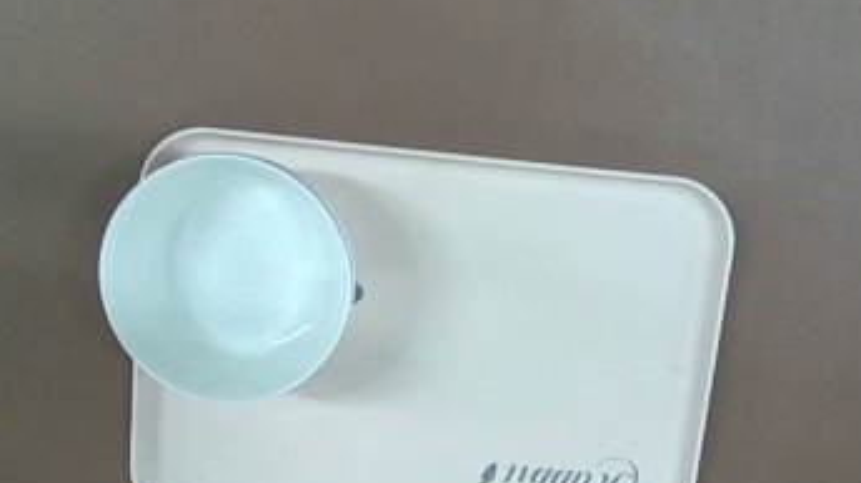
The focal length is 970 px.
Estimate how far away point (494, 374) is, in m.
0.523
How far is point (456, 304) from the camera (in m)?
0.515
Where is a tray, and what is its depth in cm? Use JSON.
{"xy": [504, 411], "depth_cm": 52.7}
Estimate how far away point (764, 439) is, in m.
0.530
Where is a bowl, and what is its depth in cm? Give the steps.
Position in the image: (226, 281)
Opposite edges: (226, 156), (226, 399)
Apparent size = 399 − 156 = 243 px
Actual size ≈ 11.7 cm
Distance from the camera = focal length × actual size / apparent size = 970 × 11.7 / 243 = 46.7 cm
